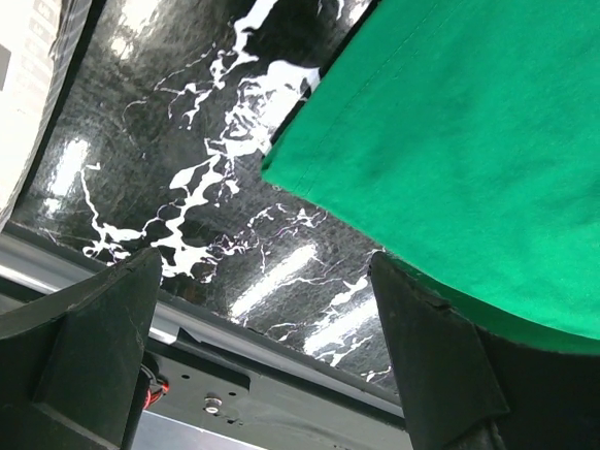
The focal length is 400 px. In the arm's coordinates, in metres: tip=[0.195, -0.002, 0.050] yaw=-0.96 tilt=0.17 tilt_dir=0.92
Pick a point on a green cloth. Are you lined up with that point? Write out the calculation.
Green cloth: at (456, 108)
Where the gripper would land: (272, 186)
Error right in the picture ≈ 0.068 m
Error up in the picture ≈ 0.044 m
Picture right, in the arm's axes = (cos(yaw), sin(yaw)) = (cos(-0.96), sin(-0.96)) = (0.574, -0.819)
Picture up, in the arm's axes = (-sin(yaw), cos(yaw)) = (0.819, 0.574)
Move = error right × picture right + error up × picture up = 0.068 × (0.574, -0.819) + 0.044 × (0.819, 0.574) = (0.075, -0.030) m
Goal = tip + move = (0.195, -0.002) + (0.075, -0.030) = (0.270, -0.032) m
Distance to move = √(0.075² + (-0.030)²) = 0.081 m
Lined up (within 0.02 m)? 0.081 ≥ 0.02, so no
